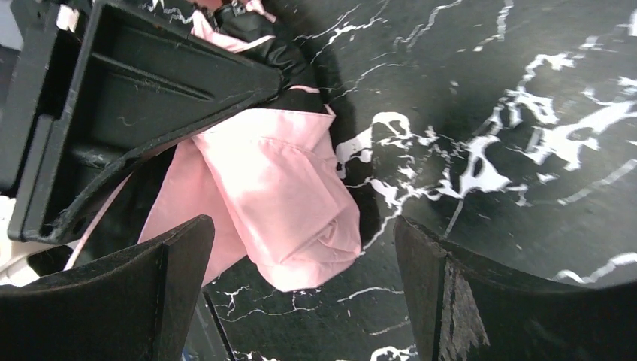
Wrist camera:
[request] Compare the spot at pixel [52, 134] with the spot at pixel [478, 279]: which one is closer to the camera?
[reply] The spot at pixel [478, 279], it seems.
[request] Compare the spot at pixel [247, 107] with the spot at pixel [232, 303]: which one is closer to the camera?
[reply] The spot at pixel [247, 107], it seems.
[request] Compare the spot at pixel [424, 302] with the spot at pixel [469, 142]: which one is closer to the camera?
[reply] The spot at pixel [424, 302], it seems.
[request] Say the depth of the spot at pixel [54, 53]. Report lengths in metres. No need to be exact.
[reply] Maybe 0.13 m.
